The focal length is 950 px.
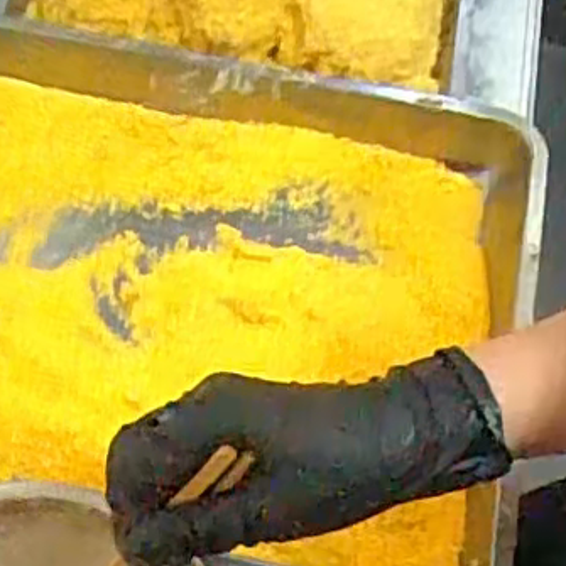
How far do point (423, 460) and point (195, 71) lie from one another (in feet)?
1.323

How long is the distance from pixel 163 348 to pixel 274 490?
24.3 cm

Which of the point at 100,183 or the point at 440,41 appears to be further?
the point at 440,41

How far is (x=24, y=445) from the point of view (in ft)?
1.795

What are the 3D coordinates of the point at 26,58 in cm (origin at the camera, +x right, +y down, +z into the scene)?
(-18.4, -16.1, 68.5)

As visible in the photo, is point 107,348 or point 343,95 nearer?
point 107,348

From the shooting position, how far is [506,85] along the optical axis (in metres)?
0.758

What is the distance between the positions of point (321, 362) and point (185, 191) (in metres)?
0.163

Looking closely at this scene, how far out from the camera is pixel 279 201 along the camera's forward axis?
665 millimetres

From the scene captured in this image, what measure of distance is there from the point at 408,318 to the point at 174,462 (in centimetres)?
28.1

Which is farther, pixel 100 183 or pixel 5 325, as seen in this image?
pixel 100 183

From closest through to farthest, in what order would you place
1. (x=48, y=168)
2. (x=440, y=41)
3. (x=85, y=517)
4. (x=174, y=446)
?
1. (x=174, y=446)
2. (x=85, y=517)
3. (x=48, y=168)
4. (x=440, y=41)

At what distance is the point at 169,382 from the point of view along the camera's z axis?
0.569 metres

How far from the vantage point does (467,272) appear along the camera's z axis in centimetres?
62.8

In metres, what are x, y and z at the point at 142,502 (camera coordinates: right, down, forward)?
(-0.053, 0.084, 0.357)

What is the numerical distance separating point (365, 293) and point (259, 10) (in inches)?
9.34

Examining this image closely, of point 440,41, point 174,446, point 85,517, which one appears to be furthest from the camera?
point 440,41

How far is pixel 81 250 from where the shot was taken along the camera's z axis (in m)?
0.635

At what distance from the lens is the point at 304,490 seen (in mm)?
359

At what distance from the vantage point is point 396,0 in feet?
2.562

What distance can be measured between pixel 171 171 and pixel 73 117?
8.3 cm

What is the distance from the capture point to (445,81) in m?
0.750

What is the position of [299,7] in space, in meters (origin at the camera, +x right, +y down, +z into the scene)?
(0.012, -0.206, 0.734)
